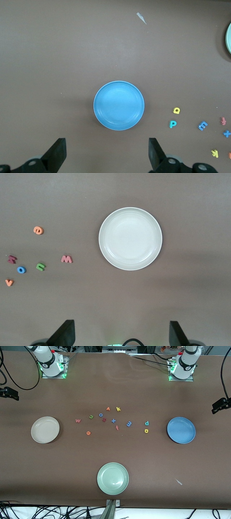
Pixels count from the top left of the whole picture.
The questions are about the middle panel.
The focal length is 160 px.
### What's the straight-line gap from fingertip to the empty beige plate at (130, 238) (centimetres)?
38.8 centimetres.

